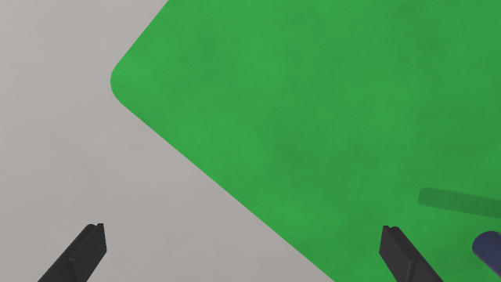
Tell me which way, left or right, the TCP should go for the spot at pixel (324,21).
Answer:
right
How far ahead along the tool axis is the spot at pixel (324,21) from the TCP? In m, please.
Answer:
0.099
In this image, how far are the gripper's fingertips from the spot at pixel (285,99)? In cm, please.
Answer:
10.7
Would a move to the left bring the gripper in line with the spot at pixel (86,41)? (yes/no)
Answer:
Yes
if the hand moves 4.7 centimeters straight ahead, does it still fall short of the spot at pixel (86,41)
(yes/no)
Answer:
Yes
